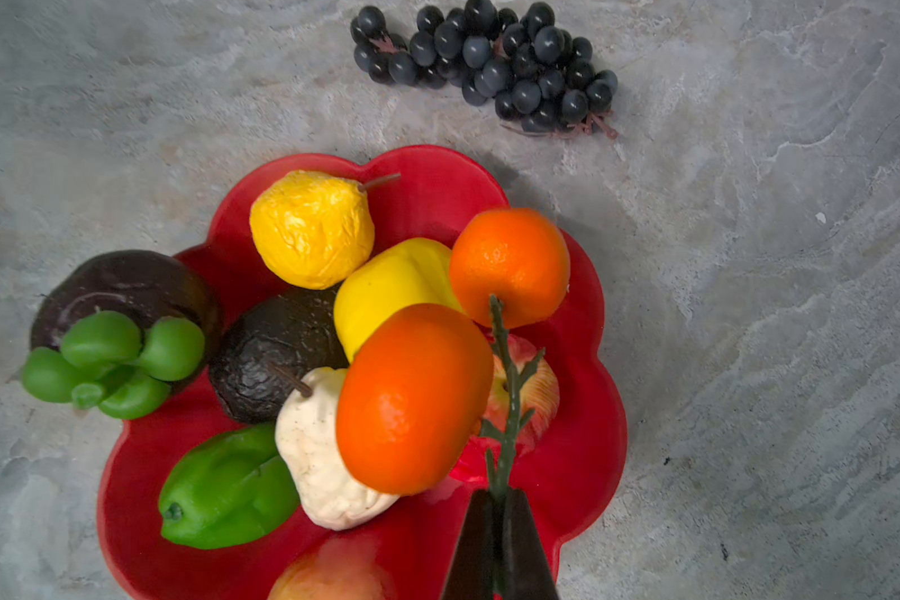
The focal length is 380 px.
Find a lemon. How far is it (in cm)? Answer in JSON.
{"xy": [310, 223], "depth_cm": 17.7}
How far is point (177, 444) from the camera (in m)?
0.188
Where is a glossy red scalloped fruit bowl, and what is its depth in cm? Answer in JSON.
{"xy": [209, 586], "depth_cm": 17.2}
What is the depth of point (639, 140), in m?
0.288
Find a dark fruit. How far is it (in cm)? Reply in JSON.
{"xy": [285, 336], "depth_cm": 18.5}
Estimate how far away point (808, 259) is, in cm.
28.1
